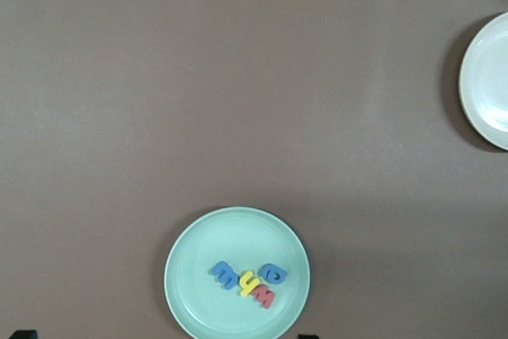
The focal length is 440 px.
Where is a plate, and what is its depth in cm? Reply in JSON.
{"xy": [243, 237], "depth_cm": 61.2}
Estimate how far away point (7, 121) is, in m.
0.583
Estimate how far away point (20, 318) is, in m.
0.602
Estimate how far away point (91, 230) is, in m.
0.601
